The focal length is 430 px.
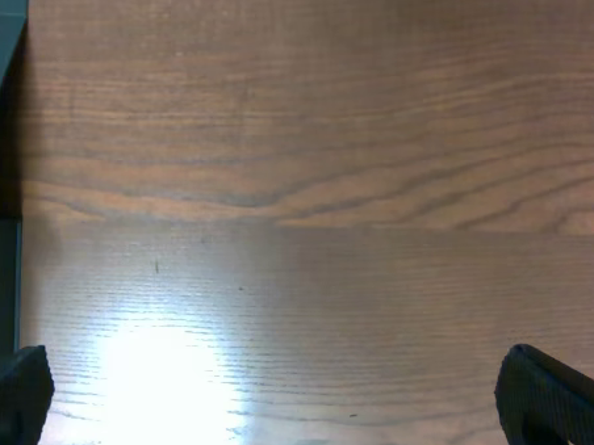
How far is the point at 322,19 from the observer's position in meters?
0.339

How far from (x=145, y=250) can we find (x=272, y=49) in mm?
192

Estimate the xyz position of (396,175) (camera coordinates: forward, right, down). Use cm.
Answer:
(35.0, 7.8, -3.8)

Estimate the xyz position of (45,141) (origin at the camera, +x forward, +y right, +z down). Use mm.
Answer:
(332, -208, -68)

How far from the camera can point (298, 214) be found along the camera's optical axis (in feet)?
1.141

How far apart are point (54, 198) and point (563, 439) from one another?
362mm

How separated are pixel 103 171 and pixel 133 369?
0.170 m

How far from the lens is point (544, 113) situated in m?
0.354

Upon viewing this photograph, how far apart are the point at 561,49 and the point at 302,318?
291mm

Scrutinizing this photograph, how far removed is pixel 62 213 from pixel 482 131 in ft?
1.138

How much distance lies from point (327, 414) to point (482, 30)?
332 mm

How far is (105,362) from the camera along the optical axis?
0.347 meters

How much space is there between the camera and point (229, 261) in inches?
13.67

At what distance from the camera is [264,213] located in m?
0.346

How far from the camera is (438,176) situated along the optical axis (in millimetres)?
352

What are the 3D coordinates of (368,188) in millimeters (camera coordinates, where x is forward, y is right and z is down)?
(350, 56, -27)

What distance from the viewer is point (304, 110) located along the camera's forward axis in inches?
13.50

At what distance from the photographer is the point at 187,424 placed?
1.163 ft
